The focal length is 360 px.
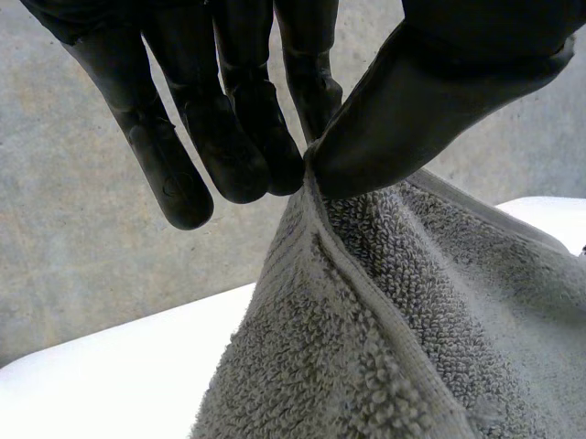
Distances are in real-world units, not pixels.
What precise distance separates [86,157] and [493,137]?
35.48 inches

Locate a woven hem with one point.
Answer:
(357, 283)

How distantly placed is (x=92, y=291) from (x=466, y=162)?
85.6 cm

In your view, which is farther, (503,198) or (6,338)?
(503,198)

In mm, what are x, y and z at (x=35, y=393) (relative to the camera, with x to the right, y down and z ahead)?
(-349, 232, 481)

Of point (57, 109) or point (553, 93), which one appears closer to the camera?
point (57, 109)

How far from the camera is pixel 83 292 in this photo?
24.62 inches

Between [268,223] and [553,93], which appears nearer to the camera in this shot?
[268,223]

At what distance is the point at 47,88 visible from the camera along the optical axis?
56.9 centimetres

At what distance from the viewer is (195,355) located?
496 mm

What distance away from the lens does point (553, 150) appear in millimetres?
965

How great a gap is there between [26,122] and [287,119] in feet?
1.45

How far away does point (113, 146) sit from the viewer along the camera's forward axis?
2.007 ft

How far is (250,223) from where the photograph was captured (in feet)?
2.33

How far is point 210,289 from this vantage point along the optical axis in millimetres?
699

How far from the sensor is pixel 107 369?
0.51 m

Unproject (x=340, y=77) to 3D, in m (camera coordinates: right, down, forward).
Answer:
(0.095, -0.297, 0.732)

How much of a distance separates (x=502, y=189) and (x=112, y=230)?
91.1 cm
